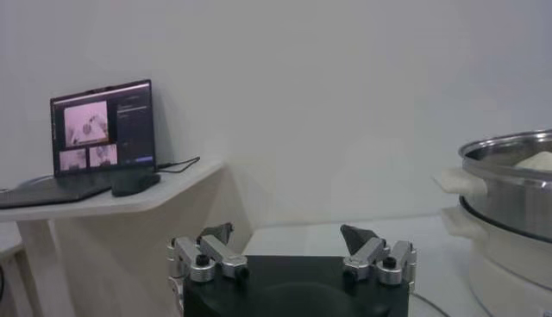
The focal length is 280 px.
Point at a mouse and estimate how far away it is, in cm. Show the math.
Location: (131, 183)
Endpoints: (111, 188), (159, 175)
Apparent size = sqrt((159 - 111)**2 + (188 - 175)**2) = 50 px
Real size ~ 9.5 cm
Depth = focal length * real size / apparent size = 280 * 9.5 / 50 = 53.2 cm
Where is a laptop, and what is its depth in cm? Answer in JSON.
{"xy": [102, 118], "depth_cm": 82.3}
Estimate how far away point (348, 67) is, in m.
0.705
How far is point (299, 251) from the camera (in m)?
0.653
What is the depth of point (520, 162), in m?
0.443
